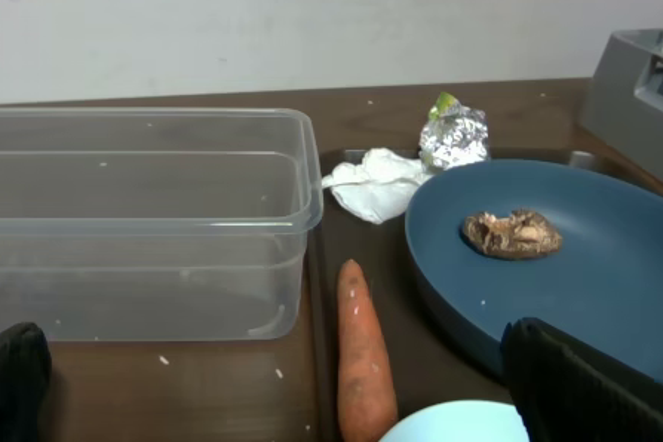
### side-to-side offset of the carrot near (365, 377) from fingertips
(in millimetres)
44 millimetres to the right

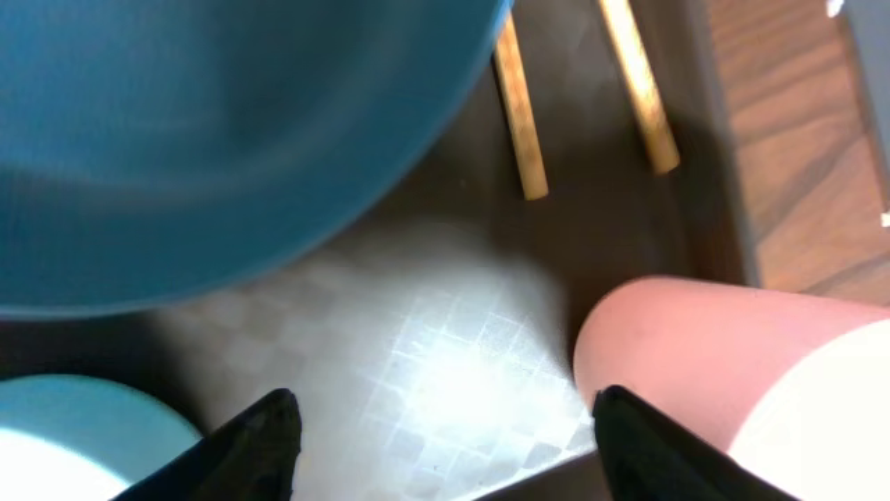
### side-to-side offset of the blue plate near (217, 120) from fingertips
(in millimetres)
67 millimetres to the left

